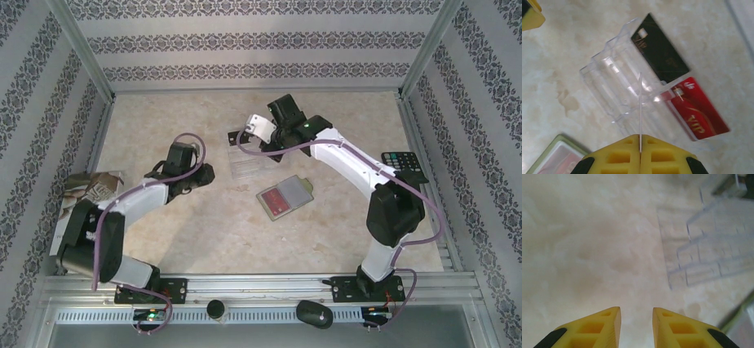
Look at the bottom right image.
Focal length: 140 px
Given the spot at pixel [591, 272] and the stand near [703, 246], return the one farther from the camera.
stand near [703, 246]
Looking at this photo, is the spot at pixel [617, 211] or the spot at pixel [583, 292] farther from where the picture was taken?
spot at pixel [617, 211]
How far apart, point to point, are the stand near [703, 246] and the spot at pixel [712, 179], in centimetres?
12.5
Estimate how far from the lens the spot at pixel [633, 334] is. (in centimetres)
15.6
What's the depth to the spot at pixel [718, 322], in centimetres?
21.1
